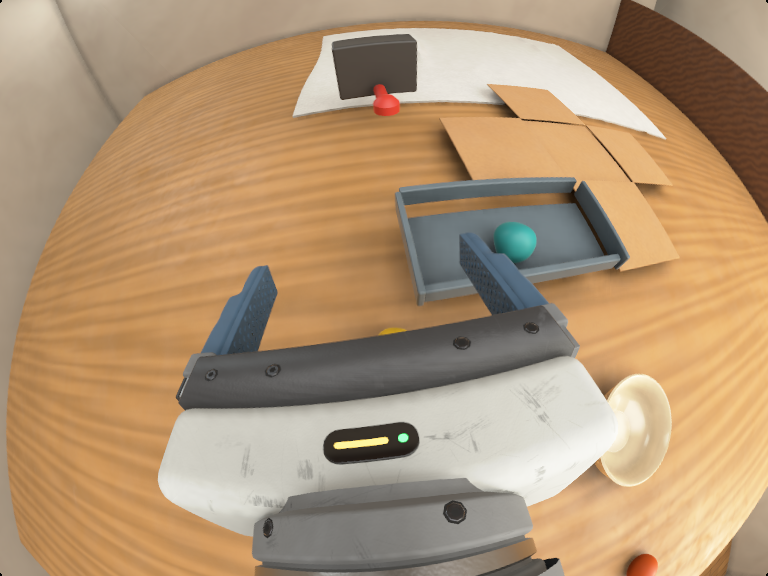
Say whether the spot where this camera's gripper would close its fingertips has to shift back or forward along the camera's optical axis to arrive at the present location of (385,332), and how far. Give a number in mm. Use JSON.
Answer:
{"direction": "forward", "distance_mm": 80}

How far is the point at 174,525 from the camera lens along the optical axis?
0.18 metres

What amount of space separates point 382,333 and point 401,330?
17mm

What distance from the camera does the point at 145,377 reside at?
0.864 ft

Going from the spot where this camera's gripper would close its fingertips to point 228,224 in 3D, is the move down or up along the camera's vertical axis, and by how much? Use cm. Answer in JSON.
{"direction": "up", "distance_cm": 7.5}

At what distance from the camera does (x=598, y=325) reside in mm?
264

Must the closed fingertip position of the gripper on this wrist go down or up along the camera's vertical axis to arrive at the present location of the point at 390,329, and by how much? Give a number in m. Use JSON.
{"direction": "down", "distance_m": 0.050}

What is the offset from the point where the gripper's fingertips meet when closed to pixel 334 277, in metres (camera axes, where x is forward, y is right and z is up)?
(0.147, -0.043, -0.003)

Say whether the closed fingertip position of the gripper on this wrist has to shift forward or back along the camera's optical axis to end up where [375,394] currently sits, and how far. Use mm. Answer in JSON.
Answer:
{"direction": "back", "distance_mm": 100}

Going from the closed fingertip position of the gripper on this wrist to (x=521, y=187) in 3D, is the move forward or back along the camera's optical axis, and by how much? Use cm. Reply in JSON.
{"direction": "forward", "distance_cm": 11.9}

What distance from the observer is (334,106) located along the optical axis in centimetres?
47.4

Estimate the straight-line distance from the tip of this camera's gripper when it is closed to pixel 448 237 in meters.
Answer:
0.14

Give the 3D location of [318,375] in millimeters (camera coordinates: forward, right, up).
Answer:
(68, -16, -22)

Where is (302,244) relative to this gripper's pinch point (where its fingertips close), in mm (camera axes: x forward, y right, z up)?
(169, -86, 38)

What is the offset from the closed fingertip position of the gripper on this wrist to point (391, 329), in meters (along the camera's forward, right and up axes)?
(0.083, 0.017, -0.050)

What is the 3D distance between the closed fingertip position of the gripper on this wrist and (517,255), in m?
0.15

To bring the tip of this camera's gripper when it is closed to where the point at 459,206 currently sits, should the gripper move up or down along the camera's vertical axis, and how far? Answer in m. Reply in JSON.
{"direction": "up", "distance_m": 0.089}

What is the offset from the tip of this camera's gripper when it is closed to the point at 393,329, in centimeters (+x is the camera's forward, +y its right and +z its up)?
(8.3, 1.9, -5.0)
